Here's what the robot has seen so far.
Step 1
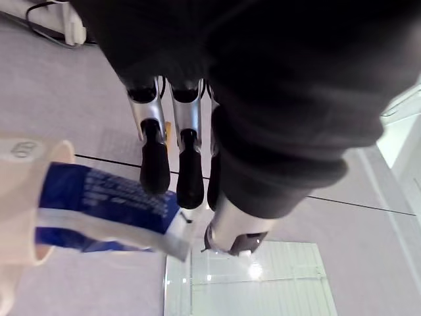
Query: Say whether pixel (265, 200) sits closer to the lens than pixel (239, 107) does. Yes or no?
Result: no
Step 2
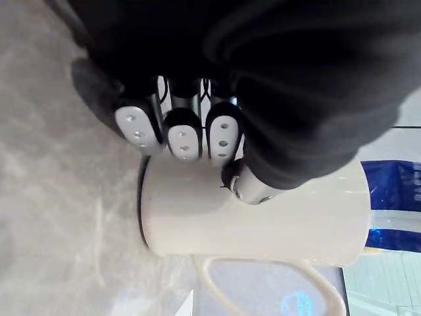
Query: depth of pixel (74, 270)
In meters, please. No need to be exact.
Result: 0.09
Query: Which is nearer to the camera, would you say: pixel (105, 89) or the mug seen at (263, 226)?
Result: pixel (105, 89)
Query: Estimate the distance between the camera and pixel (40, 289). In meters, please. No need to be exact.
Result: 0.07
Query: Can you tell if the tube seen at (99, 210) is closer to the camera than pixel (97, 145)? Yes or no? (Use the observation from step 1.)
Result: yes
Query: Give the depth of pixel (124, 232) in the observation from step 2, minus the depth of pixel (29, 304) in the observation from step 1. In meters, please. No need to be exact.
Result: -0.25
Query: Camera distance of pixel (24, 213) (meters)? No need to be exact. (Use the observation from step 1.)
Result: 0.11
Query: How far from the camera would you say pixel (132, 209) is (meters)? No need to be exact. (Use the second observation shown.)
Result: 0.12
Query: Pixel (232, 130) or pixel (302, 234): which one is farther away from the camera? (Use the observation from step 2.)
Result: pixel (302, 234)
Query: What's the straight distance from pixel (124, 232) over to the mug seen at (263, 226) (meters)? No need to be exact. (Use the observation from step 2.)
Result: 0.09
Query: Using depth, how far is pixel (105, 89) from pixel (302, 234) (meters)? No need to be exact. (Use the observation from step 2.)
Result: 0.14
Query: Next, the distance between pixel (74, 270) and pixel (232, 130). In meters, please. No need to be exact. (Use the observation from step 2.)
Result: 0.09
